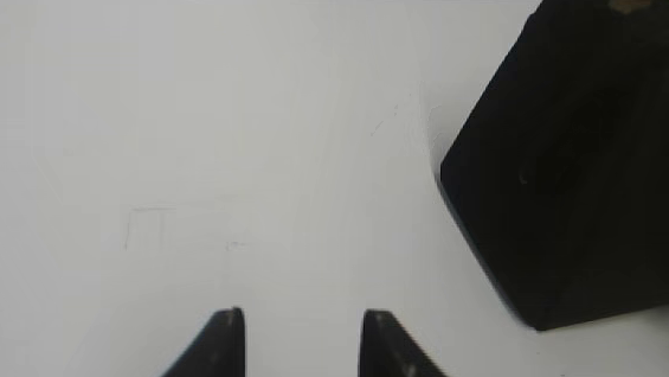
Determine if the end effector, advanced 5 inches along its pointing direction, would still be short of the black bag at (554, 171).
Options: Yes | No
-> Yes
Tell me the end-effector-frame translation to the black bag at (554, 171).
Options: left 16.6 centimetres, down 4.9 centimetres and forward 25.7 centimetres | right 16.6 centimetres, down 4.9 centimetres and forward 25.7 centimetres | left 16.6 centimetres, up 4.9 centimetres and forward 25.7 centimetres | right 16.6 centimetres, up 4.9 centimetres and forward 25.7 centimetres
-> right 16.6 centimetres, down 4.9 centimetres and forward 25.7 centimetres
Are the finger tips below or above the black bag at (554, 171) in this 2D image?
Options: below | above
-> below
